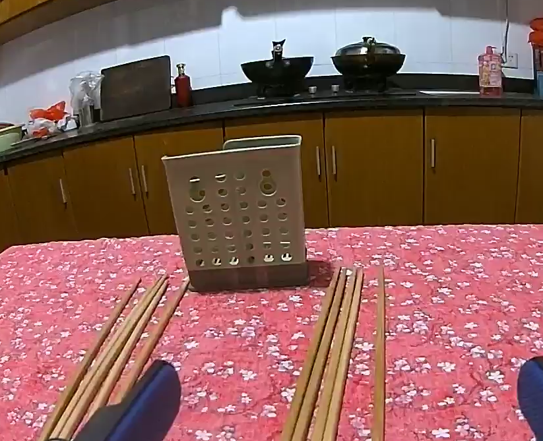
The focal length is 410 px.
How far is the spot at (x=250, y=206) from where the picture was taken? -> about 0.39 metres
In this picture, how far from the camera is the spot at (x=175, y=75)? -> about 2.01 metres
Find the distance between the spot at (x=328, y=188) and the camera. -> about 1.54 metres
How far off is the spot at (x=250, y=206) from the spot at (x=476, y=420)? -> about 0.27 metres
